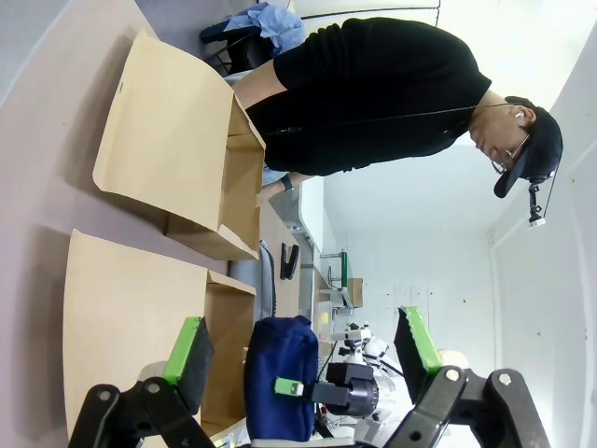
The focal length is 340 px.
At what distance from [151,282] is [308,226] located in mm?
1255

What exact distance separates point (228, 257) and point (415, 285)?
10.571 feet

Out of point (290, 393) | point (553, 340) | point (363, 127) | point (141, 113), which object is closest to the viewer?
point (141, 113)

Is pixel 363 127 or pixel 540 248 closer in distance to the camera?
pixel 363 127

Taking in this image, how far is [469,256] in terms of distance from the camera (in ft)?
11.349

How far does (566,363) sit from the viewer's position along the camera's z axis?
72.21 inches

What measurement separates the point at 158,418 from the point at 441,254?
3.833 meters

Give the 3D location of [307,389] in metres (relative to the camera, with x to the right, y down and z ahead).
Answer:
(0.013, 0.228, 0.443)

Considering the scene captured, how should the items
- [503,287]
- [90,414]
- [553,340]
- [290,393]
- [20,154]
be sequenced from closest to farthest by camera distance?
[90,414]
[20,154]
[290,393]
[553,340]
[503,287]

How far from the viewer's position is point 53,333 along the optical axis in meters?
0.257

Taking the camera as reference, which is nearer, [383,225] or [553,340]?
[553,340]

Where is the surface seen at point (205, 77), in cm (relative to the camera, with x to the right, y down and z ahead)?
(-13.6, -22.3, 45.1)

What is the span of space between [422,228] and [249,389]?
353.5cm

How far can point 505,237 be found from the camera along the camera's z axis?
3216mm

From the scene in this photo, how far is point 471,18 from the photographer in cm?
183.9

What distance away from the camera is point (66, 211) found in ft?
0.941

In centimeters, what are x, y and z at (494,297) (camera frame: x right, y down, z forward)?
(213.4, 74.1, 319.7)

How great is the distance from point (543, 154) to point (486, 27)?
6.495 feet

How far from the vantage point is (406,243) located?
367.4 centimetres

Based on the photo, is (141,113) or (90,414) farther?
(141,113)

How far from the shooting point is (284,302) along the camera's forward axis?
3.487 feet

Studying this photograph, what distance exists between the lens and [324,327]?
2.216 metres
